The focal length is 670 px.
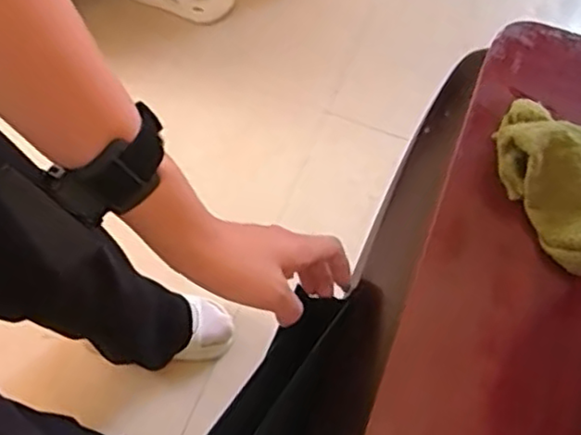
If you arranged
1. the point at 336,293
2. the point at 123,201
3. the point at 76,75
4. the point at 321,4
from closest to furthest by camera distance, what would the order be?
the point at 76,75 → the point at 123,201 → the point at 336,293 → the point at 321,4

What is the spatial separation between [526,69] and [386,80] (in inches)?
38.64

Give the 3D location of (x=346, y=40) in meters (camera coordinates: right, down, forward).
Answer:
(0.130, -0.416, 1.557)

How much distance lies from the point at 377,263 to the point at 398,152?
0.901m

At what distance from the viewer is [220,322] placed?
1.154 m

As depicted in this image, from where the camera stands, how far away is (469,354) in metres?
0.425

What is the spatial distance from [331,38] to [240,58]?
22.1 cm

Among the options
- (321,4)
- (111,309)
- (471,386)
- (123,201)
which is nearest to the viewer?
(123,201)

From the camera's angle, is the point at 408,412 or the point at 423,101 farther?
the point at 423,101

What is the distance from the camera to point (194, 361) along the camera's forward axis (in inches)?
46.33

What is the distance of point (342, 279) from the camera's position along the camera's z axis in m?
0.504

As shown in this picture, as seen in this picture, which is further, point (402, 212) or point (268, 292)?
point (402, 212)

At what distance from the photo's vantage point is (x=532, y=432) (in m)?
0.403

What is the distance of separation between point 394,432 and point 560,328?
133mm

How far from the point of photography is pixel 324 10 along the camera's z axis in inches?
62.84

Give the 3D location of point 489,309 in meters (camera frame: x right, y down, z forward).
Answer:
(0.133, 0.061, 0.439)

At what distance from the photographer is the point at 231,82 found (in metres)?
1.476

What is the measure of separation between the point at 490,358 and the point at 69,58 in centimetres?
30.6

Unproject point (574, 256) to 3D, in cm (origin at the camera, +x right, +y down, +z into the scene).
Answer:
(19.0, 2.6, 44.0)

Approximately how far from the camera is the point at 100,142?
14.25 inches

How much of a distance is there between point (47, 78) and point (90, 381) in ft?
2.966

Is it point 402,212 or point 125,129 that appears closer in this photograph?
point 125,129

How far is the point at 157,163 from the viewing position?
1.249 feet
